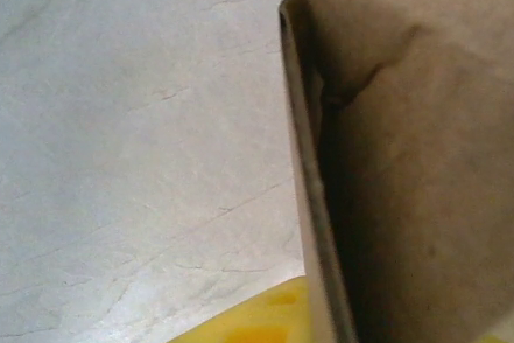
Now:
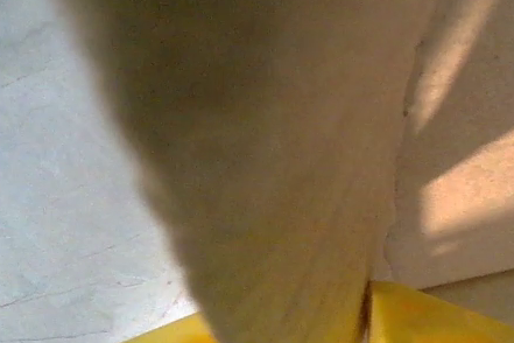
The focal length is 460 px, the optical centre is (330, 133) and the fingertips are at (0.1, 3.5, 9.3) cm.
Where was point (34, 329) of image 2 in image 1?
out of view
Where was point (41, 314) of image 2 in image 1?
out of view
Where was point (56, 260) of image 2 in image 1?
[4, 263]
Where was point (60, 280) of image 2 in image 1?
[7, 282]
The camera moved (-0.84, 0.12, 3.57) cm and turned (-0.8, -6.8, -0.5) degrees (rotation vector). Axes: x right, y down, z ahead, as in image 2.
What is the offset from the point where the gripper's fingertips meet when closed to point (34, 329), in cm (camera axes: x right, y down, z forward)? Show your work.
Match in image 1: out of view, so can't triangulate
Depth ≈ 22.3 cm
Right of the camera ≈ -14.6 cm
Down from the camera ≈ 9.7 cm
From the fingertips = (right, down, depth) - fingertips = (-14.6, 9.7, 22.3) - (0.1, 3.5, 9.3) = (-14.7, 6.2, 13.0) cm
Would the fingertips close on that exact spot? no
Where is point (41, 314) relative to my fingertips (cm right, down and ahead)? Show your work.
Match in image 1: out of view, so can't triangulate
Depth ≈ 22.3 cm
Right of the camera ≈ -14.2 cm
Down from the camera ≈ 8.9 cm
From the fingertips = (right, down, depth) - fingertips = (-14.2, 8.9, 22.3) - (0.1, 3.5, 9.3) = (-14.3, 5.4, 13.0) cm
Would the fingertips close on that exact spot? no
